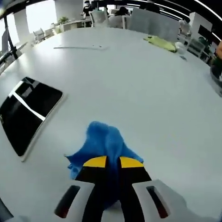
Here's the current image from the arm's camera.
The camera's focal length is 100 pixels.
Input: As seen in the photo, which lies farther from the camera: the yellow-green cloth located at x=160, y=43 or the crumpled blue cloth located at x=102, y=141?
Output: yellow-green cloth
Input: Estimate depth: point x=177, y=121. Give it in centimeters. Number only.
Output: 15.9
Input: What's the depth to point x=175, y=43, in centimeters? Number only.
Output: 43.2
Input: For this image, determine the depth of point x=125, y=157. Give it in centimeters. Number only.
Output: 11.1
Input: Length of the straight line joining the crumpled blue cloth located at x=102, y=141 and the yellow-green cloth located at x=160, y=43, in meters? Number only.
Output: 0.629
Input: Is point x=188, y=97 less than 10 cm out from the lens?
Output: No
